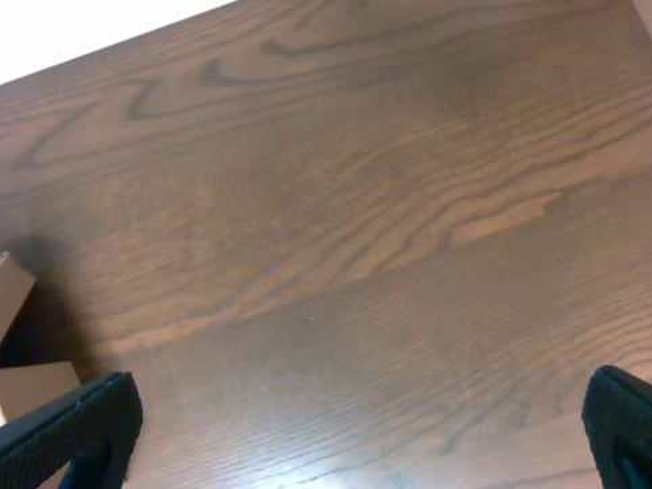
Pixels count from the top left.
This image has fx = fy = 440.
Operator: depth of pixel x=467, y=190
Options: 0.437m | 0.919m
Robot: 0.437m
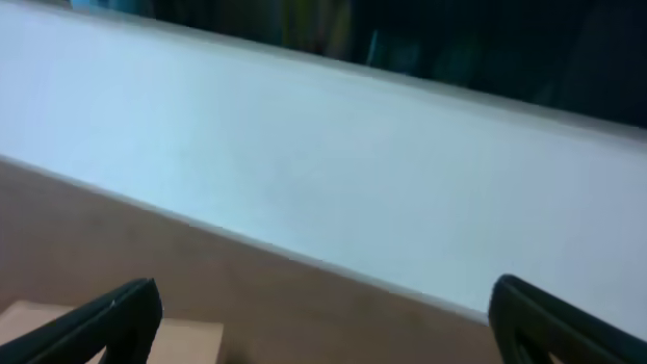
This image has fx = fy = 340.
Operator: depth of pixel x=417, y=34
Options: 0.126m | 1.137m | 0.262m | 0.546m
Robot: 0.546m
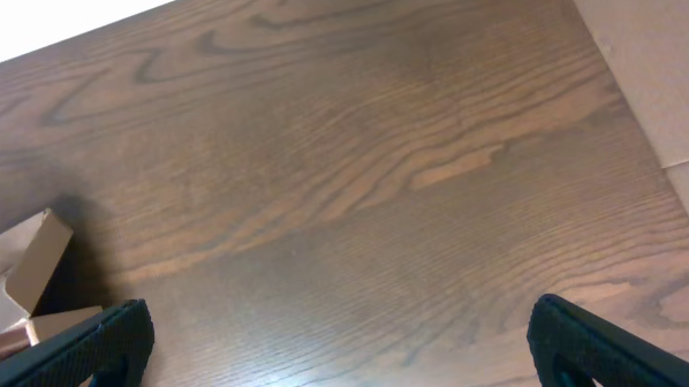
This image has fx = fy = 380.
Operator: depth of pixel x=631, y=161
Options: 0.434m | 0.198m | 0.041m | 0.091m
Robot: 0.434m
